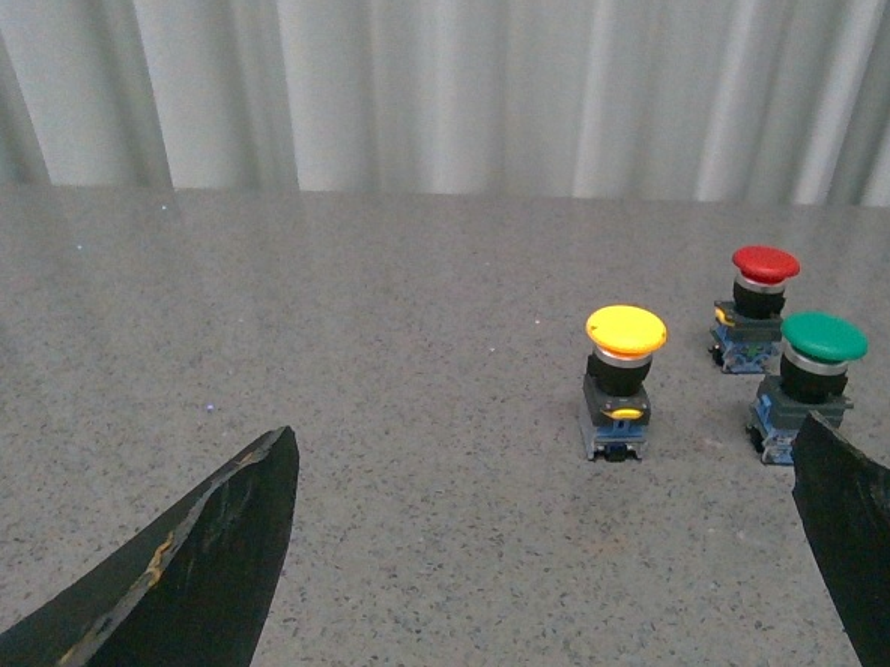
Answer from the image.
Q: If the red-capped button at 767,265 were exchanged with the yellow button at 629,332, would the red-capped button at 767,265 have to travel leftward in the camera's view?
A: Yes.
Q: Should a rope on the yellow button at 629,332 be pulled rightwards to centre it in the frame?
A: No.
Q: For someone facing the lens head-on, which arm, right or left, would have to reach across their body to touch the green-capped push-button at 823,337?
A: Right.
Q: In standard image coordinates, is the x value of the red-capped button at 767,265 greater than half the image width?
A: Yes.
